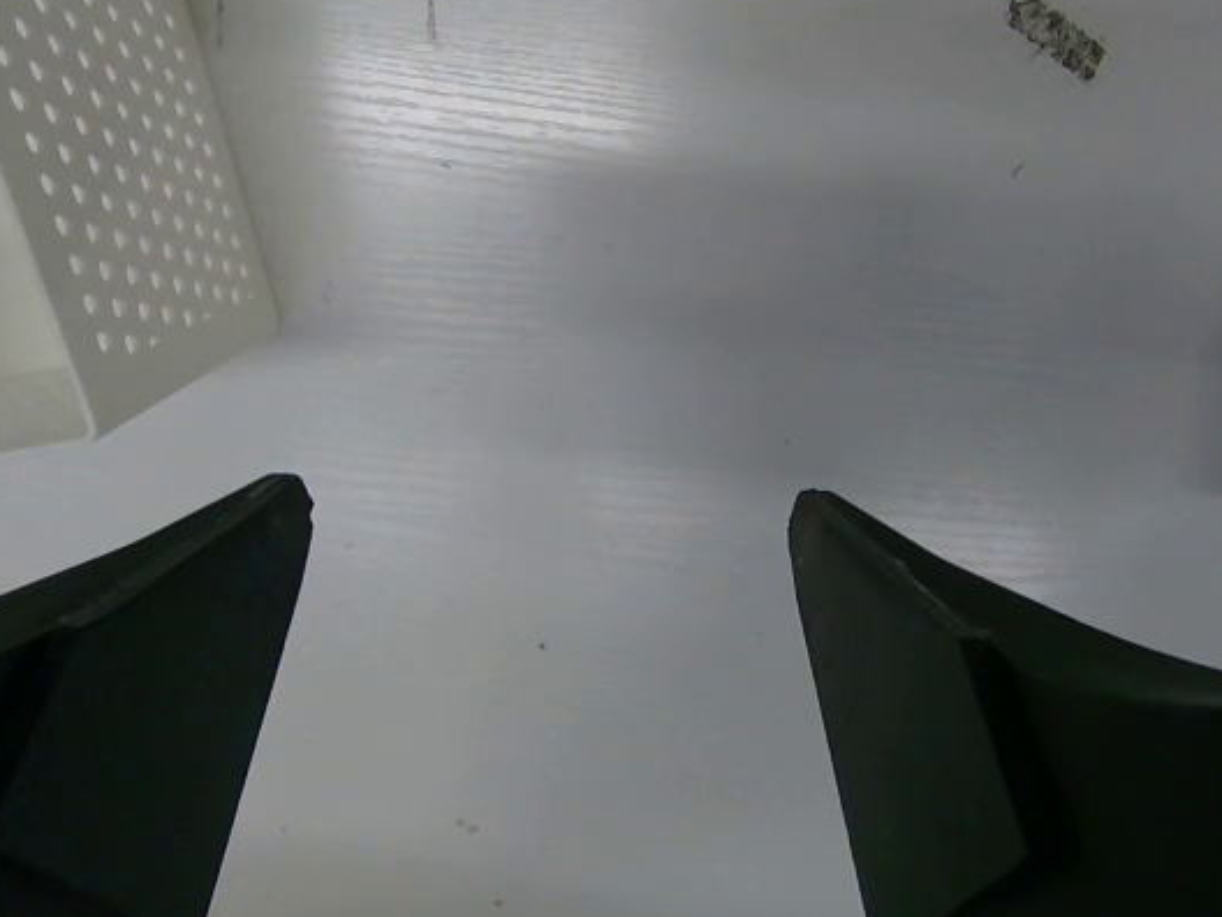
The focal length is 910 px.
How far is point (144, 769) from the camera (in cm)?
9.7
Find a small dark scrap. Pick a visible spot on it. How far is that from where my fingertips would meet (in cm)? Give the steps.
Where the fingertips would meet: at (543, 502), depth ≈ 14.9 cm
Small dark scrap: at (1035, 19), depth ≈ 24.7 cm
Ahead = object depth - fingertip depth = 24.7 - 14.9 = 9.8 cm
Right of the fingertips ≈ 13.1 cm
Down from the fingertips ≈ -12.1 cm
Straight-line distance = √(ahead² + right² + down²) = √(9.8² + 13.1² + (-12.1)²) = 20.3 cm
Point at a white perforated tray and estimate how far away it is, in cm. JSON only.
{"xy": [54, 265], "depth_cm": 19.8}
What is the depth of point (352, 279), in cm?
29.0
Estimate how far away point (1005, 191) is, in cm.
26.2
